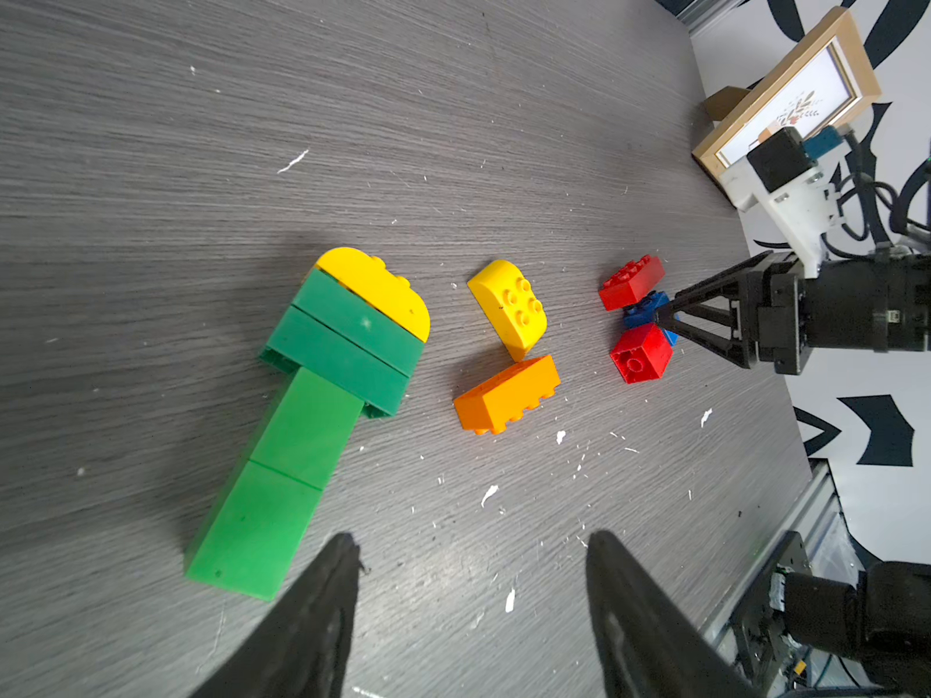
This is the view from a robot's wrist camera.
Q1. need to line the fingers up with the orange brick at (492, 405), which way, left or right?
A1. Right

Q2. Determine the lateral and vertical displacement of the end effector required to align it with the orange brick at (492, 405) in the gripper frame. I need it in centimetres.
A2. Right by 1.5 cm, down by 4.3 cm

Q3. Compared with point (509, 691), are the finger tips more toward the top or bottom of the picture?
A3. Top

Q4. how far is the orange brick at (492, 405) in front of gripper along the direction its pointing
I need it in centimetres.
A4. 11.6 cm

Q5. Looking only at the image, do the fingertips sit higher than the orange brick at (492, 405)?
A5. No

